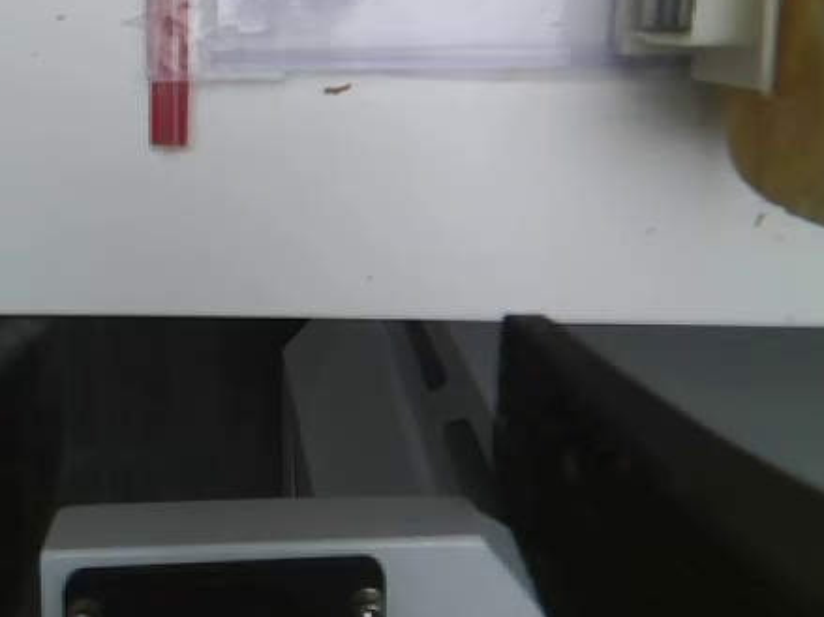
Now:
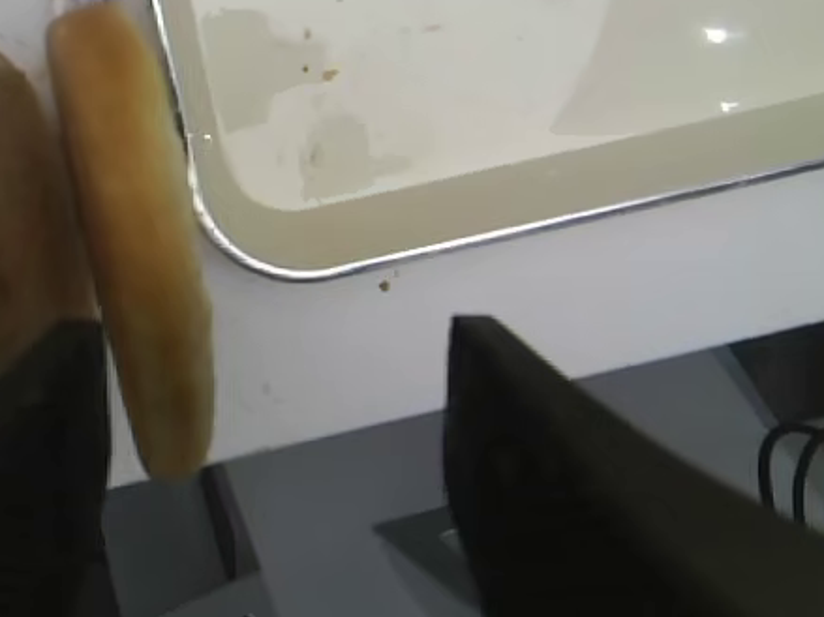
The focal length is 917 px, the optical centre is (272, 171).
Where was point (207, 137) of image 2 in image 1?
out of view
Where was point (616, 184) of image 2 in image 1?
out of view
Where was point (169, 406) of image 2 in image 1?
moved
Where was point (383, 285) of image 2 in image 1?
out of view
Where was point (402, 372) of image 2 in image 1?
out of view
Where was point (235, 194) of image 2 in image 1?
out of view
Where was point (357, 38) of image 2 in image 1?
out of view
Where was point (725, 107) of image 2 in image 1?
out of view
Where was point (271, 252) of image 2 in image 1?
out of view
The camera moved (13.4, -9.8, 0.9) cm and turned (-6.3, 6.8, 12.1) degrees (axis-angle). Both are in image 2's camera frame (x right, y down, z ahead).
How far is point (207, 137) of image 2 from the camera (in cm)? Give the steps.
Same point in image 1: out of view, so can't triangulate
Estimated depth ≈ 23.3 cm
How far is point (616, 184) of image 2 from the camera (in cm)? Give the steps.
Same point in image 1: out of view, so can't triangulate
Estimated depth ≈ 23.7 cm
